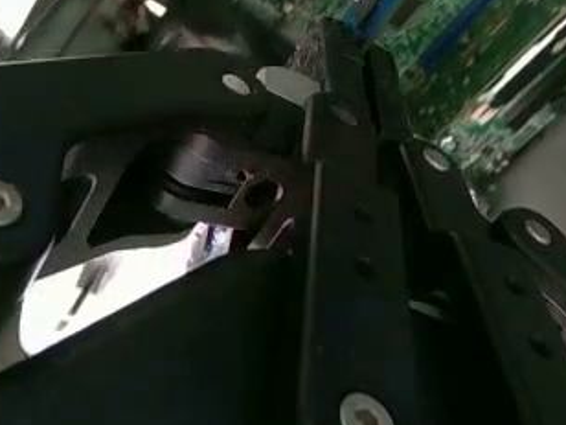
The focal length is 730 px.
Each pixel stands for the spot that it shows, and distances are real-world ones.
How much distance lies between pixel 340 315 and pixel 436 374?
18mm

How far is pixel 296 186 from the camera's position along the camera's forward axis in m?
0.105

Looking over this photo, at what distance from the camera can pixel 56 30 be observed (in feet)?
0.959

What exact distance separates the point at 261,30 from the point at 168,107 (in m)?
0.235

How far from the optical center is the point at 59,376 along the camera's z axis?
0.067 meters

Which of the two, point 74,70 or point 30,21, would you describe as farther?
point 30,21

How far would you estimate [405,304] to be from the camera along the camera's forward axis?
86mm

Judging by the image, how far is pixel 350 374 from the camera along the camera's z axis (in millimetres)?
73

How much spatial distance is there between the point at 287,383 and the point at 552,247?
0.212ft

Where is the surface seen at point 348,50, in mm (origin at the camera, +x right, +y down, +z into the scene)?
(14, -34, 150)

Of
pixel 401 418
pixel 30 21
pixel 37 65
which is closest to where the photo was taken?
pixel 401 418

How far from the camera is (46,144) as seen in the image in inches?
3.42

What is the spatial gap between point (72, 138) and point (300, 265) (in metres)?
0.032

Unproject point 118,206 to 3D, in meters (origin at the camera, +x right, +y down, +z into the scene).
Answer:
(-0.025, -0.001, 0.110)

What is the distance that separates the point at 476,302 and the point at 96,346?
0.046 metres

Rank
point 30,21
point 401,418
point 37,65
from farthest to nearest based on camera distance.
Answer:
point 30,21 > point 37,65 > point 401,418

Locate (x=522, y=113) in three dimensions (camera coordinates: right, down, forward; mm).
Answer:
(131, -54, 392)

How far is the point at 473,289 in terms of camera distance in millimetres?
94

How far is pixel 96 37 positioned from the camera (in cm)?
32.4

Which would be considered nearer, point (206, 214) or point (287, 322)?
point (287, 322)

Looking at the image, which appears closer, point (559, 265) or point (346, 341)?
point (346, 341)

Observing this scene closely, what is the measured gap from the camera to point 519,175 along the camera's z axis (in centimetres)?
41.3

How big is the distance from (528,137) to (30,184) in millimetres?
370
